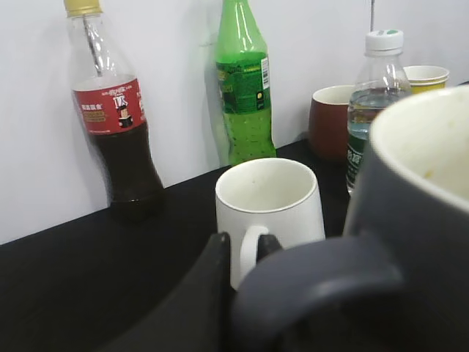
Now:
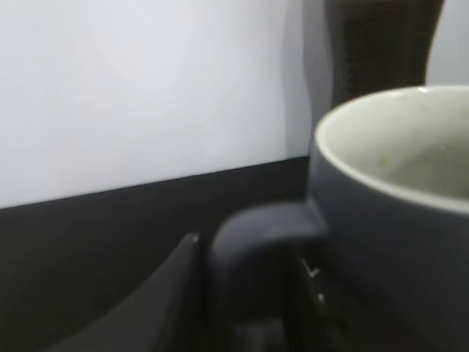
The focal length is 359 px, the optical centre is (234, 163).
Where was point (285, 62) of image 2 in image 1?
[80, 157]
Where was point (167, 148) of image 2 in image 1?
[8, 220]
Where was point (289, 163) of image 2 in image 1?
[96, 214]
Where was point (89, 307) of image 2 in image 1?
out of view
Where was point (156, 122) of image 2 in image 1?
out of view
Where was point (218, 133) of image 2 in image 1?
[43, 204]
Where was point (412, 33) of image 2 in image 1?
[132, 146]
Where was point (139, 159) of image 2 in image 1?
out of view
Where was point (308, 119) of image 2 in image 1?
[104, 185]
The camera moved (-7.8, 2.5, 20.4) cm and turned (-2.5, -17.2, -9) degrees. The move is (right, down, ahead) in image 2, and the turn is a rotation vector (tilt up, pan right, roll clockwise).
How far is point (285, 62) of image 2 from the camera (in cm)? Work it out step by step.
Match in image 1: (80, 157)
Lens distortion: small
Without the rotation = (80, 157) rotated by (2.5, 17.2, 9) degrees = (199, 128)
Disparity in x = 199 - 285 = -86 px
Pixels from centre = 199 - 234 = -35 px
Depth = (focal length · move right - pixels from centre · move ahead) / disparity = (359 · (-7.8) - (-35) · 20.4) / (-86) = (-2800.2 - (-714)) / (-86) = -2086.2 / (-86) = 24.3 cm
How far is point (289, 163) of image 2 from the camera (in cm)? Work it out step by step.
Match in image 1: (96, 214)
Lens distortion: small
Without the rotation = (96, 214) rotated by (2.5, 17.2, 9) degrees = (205, 183)
Disparity in x = 205 - 289 = -84 px
Pixels from centre = 205 - 234 = -29 px
Depth = (focal length · move right - pixels from centre · move ahead) / disparity = (359 · (-7.8) - (-29) · 20.4) / (-84) = (-2800.2 - (-591.6)) / (-84) = -2208.6 / (-84) = 26.3 cm
